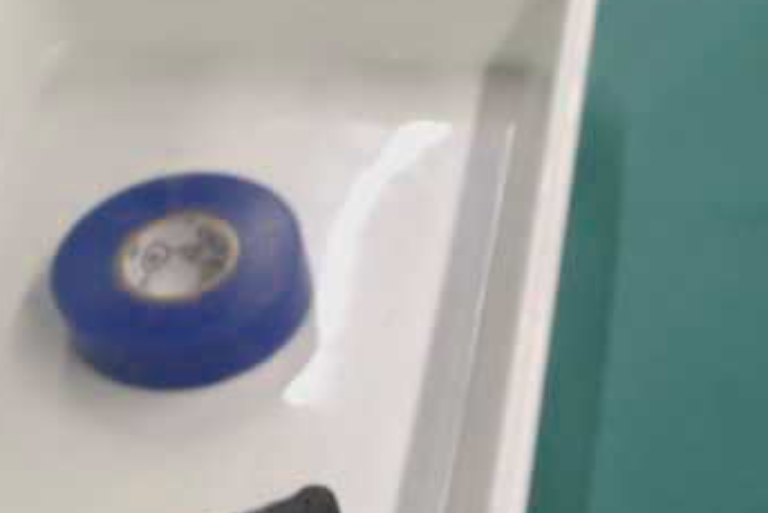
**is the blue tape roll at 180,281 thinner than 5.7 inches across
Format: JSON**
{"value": true}

